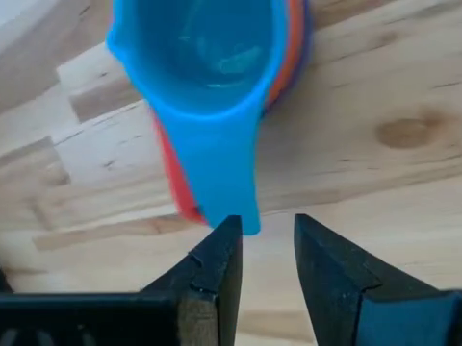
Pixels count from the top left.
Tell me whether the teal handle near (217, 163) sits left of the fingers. yes
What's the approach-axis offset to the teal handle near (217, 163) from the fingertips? Looks like 3.5 cm.
